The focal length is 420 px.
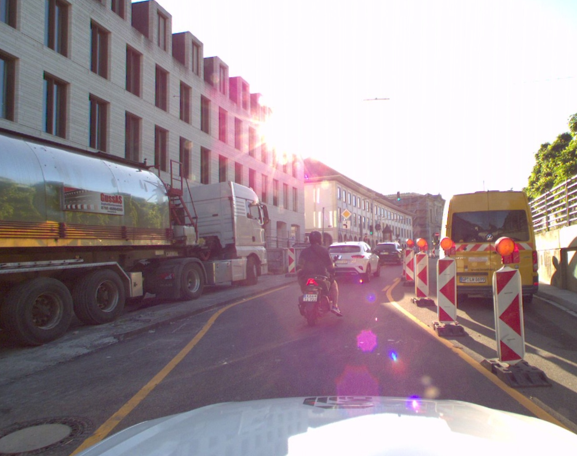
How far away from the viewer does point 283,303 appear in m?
10.3

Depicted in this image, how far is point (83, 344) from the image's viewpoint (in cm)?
684

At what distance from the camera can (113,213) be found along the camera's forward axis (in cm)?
884

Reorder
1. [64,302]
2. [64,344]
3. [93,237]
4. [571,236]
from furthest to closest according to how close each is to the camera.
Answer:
[571,236] > [93,237] > [64,302] > [64,344]

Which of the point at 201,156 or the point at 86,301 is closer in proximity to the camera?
the point at 86,301

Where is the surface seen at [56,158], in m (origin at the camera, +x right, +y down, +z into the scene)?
(-4.03, -1.21, 7.97)

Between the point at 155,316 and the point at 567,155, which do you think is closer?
the point at 155,316

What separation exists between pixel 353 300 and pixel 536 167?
3875 centimetres

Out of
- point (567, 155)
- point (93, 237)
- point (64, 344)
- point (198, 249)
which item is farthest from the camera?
point (567, 155)

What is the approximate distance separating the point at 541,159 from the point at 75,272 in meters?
37.4

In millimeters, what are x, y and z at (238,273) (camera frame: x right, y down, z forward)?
(-1501, 1420, 13478)

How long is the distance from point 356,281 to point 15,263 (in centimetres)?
1063

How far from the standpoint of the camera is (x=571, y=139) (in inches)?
1300

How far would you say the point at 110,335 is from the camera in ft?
23.4

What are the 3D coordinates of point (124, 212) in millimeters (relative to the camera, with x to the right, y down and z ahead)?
(-3332, -303, 9181)

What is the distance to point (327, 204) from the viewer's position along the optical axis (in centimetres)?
5993

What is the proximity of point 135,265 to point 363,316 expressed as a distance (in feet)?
17.5

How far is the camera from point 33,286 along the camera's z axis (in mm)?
6923

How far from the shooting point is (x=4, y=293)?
23.0 ft

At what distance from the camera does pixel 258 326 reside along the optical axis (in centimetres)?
763

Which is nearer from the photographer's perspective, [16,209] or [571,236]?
[16,209]

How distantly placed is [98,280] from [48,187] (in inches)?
73.0

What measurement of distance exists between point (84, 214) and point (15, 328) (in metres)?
2.31
